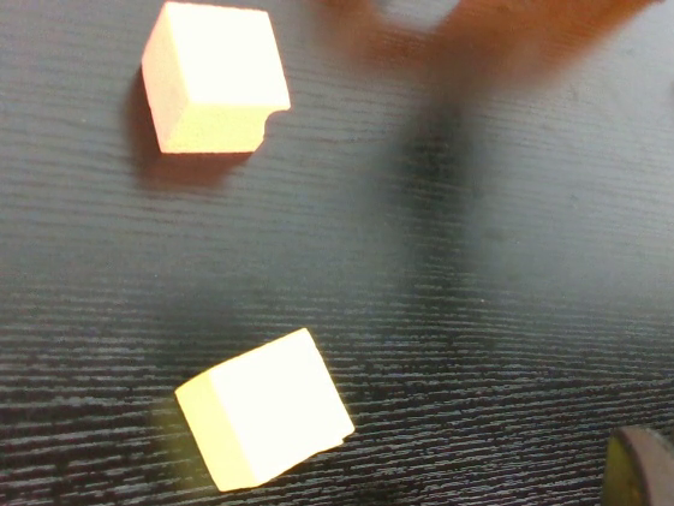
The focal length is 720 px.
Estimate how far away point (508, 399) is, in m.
0.311
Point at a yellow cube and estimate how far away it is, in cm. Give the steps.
Pixel: (264, 408)
Edge pixels: (197, 444), (332, 381)
Apparent size = √((332 − 197)² + (444 − 381)²) = 149 px
Real size ≈ 4.8 cm
Distance = focal length × real size / apparent size = 720 × 4.8 / 149 = 23.2 cm
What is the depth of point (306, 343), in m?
0.232
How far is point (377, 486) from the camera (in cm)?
26.7
